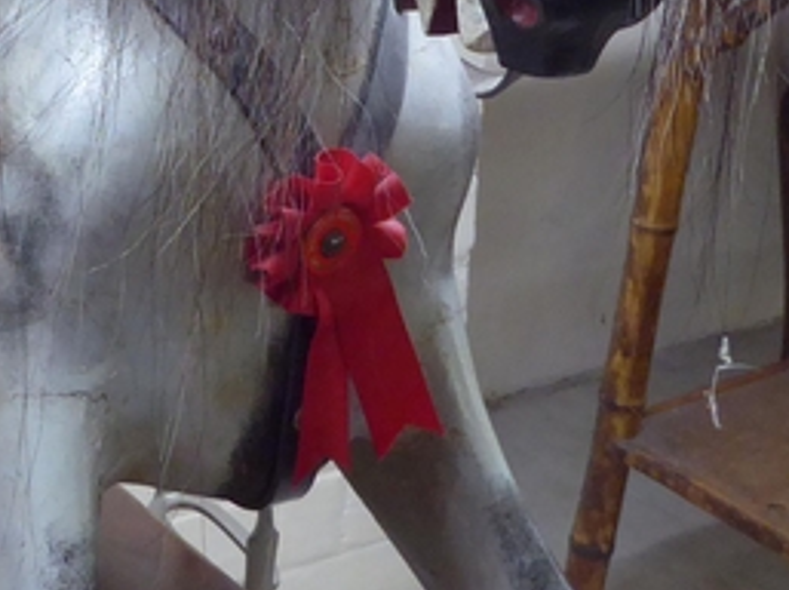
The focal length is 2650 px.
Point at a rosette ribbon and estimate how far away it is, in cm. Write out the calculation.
Position in the image: (345, 302)
Opposite edges: (323, 152), (376, 453)
Apparent size = √((376 - 323)² + (453 - 152)²) = 306 px
Actual size ≈ 13.6 cm
Depth = focal length × actual size / apparent size = 2650 × 13.6 / 306 = 117.8 cm
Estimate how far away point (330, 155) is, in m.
1.176
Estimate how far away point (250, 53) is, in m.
1.143
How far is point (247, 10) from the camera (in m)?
1.147
